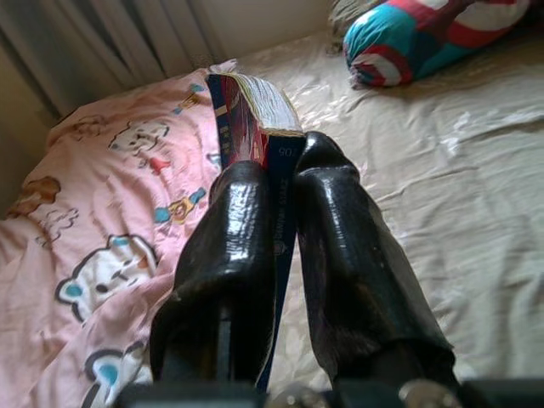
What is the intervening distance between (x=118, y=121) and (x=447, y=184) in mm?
985

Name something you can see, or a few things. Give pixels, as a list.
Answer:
- book (254, 118)

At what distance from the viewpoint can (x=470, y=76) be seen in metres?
0.830

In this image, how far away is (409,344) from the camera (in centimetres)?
6.9

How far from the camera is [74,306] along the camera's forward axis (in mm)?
574

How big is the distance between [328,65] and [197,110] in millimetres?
444

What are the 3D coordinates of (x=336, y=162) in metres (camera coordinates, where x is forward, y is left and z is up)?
(0.083, -0.017, 0.009)

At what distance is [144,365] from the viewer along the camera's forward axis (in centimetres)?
44.9

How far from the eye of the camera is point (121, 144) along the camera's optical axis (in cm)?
98.5

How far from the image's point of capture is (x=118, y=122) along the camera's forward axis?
3.590 feet

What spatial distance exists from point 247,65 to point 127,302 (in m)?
1.002

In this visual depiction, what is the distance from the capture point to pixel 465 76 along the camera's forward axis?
834 mm

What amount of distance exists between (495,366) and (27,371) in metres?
0.634

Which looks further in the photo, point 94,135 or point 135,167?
point 94,135

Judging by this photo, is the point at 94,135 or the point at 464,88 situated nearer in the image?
the point at 464,88

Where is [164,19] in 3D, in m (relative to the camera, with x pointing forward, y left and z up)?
(1.232, 0.383, 0.668)

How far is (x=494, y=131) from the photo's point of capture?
668 mm

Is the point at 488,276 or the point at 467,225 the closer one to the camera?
the point at 488,276
